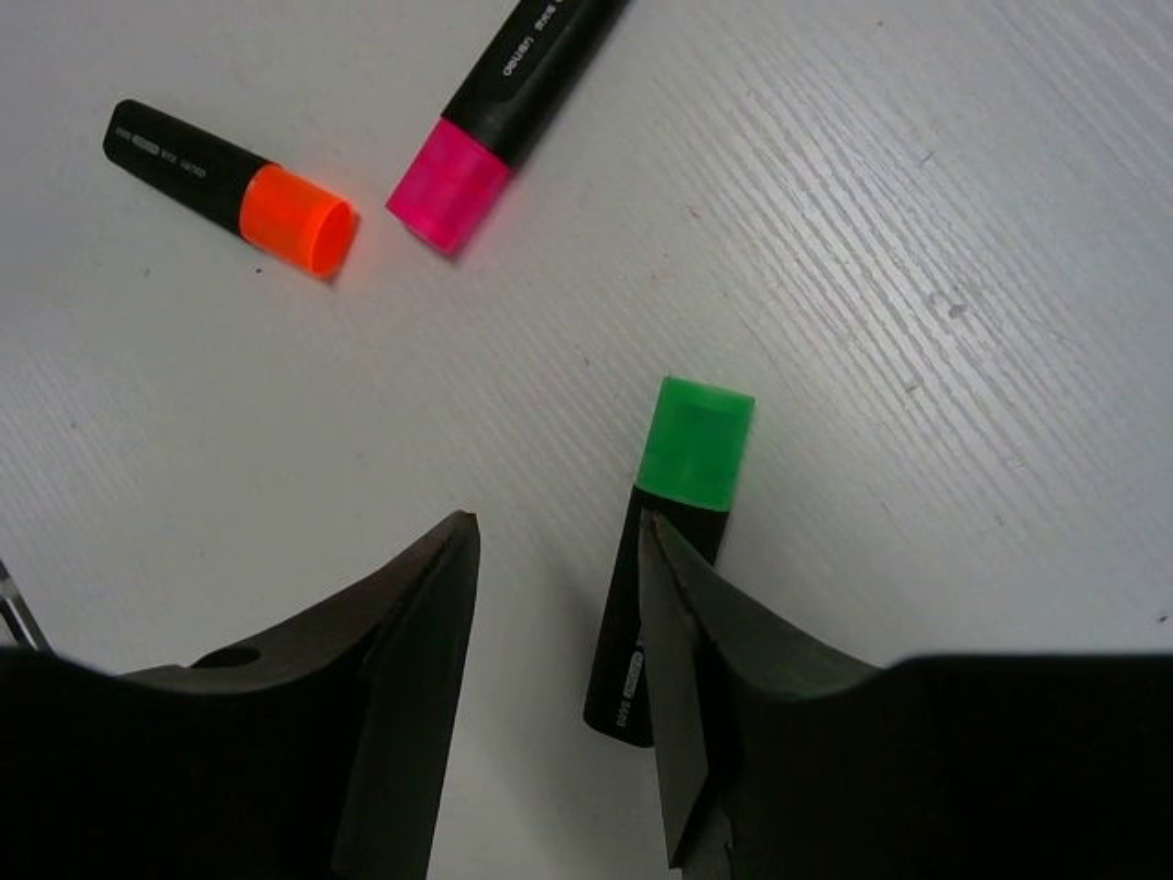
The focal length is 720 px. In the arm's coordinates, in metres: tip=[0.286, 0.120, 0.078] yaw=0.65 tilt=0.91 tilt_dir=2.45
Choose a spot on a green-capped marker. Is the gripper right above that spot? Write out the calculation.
Green-capped marker: at (691, 442)
Spot straight below the gripper: (630, 505)
Gap right in the image ≈ 0.020 m
Gap up in the image ≈ 0.018 m
Image right, in the arm's axes = (cos(yaw), sin(yaw)) = (cos(0.65), sin(0.65)) = (0.796, 0.605)
Image up, in the arm's axes = (-sin(yaw), cos(yaw)) = (-0.605, 0.796)
Move = gap right × image right + gap up × image up = 0.020 × (0.796, 0.605) + 0.018 × (-0.605, 0.796) = (0.005, 0.026) m
Target = tip + move = (0.286, 0.120) + (0.005, 0.026) = (0.291, 0.146) m
Distance to move = √(0.005² + 0.026²) = 0.026 m
Lined up (within 0.02 m)? 0.026 ≥ 0.02, so no
